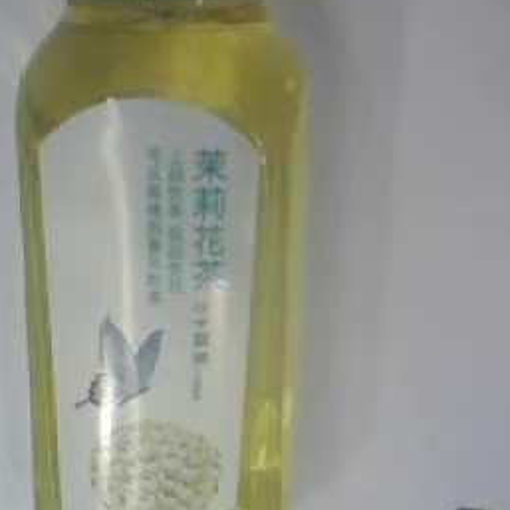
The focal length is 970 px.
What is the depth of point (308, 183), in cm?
24.6
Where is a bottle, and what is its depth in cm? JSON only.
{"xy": [161, 98], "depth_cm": 18.4}
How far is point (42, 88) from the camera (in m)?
0.197
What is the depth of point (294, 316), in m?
0.210
